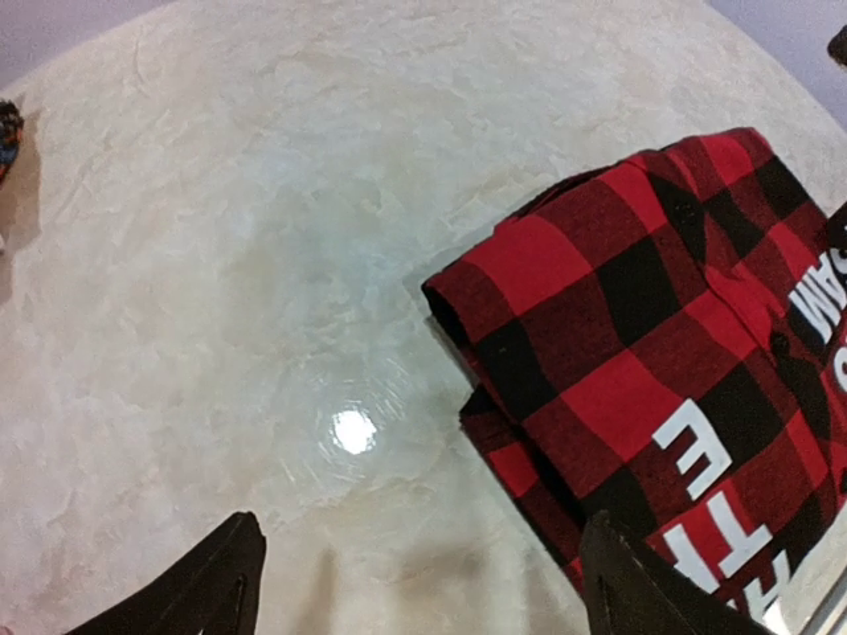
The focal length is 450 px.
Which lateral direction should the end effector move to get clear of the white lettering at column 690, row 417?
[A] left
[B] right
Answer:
[A] left
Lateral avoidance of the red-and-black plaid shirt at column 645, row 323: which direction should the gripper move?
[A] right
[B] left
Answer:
[B] left
